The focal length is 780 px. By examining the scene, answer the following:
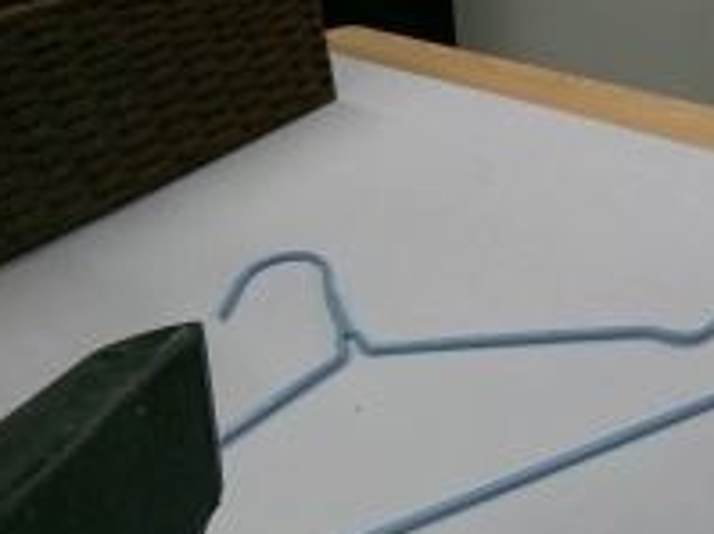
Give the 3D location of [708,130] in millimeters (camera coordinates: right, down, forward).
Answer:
(236, -93, 495)

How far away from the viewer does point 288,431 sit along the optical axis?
0.327 m

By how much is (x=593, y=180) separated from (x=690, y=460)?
0.211 m

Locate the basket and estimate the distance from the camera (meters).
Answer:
[23, 48], 0.454 meters

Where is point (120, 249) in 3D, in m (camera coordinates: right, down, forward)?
(-0.129, -0.009, 0.475)

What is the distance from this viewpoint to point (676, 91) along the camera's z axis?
1.515m

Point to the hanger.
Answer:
[353, 342]

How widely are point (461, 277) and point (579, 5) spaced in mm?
1376

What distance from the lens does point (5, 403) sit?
380 mm

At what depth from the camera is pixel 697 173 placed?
1.392 feet

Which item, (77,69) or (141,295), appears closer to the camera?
(141,295)

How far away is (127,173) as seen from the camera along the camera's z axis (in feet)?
1.668

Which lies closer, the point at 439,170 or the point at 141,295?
the point at 141,295

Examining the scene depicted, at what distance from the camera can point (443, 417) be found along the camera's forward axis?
314mm

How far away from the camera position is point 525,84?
608mm

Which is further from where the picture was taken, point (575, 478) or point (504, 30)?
point (504, 30)

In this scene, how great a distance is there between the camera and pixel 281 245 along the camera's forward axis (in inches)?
17.62

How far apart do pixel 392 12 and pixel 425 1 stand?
0.070 meters

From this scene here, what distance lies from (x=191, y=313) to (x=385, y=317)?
3.96 inches
